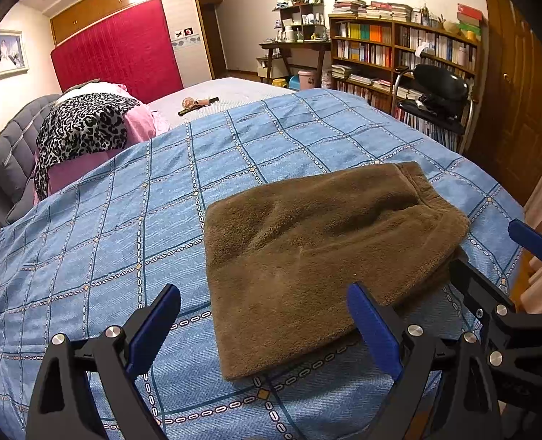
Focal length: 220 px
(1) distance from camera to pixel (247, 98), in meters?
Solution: 1.420m
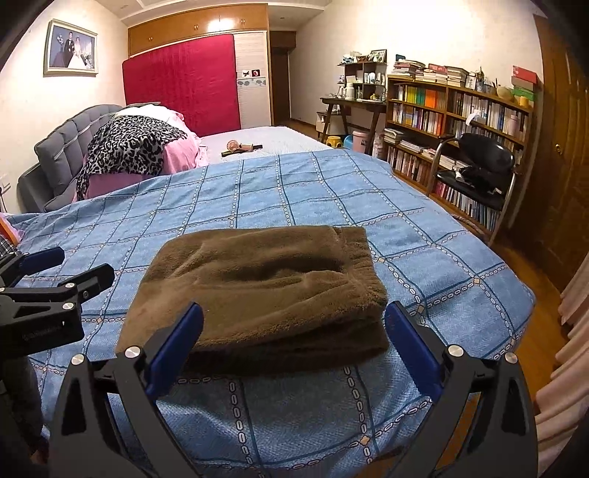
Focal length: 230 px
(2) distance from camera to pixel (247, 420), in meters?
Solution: 0.185m
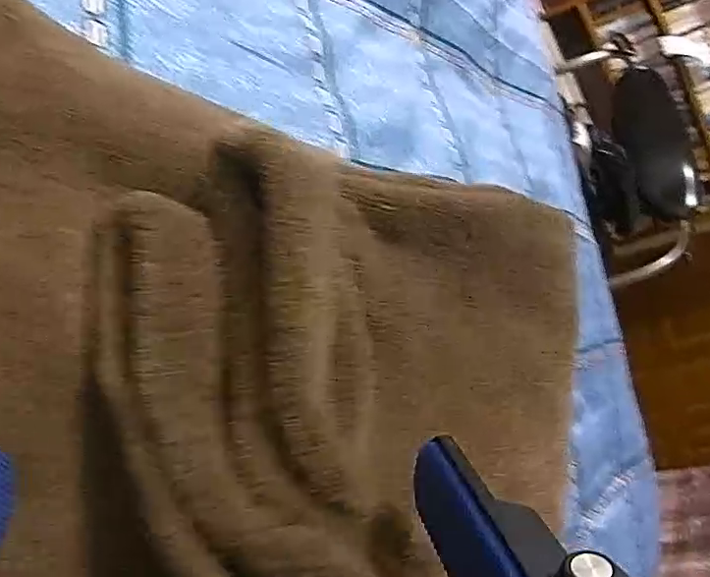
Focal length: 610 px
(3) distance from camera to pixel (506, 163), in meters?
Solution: 0.482m
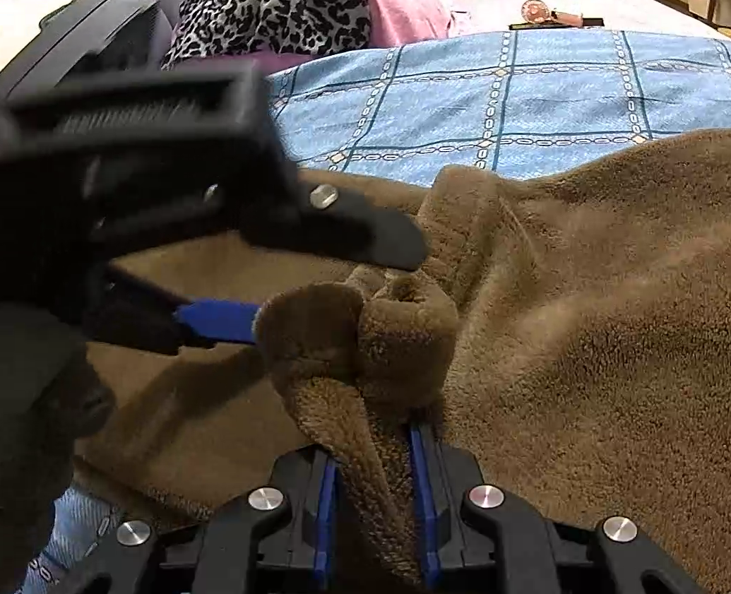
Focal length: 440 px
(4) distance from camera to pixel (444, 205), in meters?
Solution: 0.184m
